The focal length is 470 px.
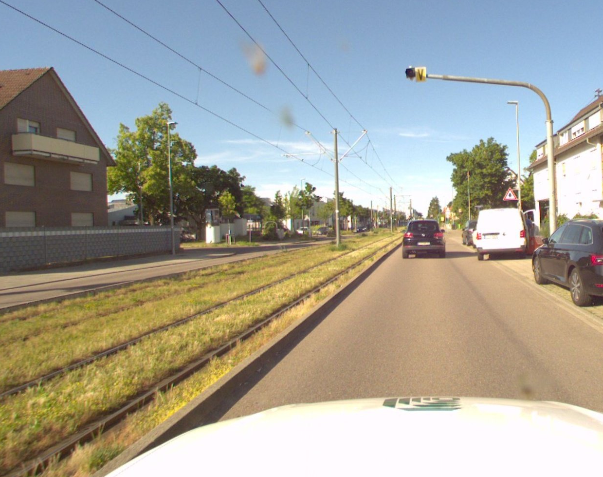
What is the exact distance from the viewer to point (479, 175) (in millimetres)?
57501

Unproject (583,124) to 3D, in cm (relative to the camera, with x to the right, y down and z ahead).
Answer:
(2093, -835, 3110)

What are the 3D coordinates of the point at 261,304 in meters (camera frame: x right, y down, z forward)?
(-0.65, 1.23, 9.49)

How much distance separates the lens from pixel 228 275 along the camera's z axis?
16578mm

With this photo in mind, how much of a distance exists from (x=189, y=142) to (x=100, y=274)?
31.9m

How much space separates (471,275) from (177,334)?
8038 millimetres

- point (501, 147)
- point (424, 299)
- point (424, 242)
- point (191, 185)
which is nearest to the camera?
point (424, 299)

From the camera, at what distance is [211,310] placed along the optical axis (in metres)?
9.30

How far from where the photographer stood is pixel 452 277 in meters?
12.1

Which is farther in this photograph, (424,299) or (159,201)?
(159,201)

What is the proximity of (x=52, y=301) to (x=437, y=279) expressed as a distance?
878 centimetres

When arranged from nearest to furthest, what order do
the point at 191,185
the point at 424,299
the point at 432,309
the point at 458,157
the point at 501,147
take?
the point at 432,309 < the point at 424,299 < the point at 191,185 < the point at 501,147 < the point at 458,157

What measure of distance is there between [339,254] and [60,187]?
20463 mm

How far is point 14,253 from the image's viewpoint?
23.3 meters

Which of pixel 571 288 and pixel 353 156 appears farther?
pixel 353 156

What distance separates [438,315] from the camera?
290 inches

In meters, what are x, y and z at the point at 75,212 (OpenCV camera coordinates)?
(-14.36, -1.81, 36.15)

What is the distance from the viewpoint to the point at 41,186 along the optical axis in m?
33.5

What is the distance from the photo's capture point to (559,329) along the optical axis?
5.76 metres

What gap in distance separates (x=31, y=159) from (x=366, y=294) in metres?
28.9

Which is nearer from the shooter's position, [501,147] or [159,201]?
[159,201]

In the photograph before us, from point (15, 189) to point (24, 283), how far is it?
1618cm

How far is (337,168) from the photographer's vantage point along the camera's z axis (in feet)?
92.9
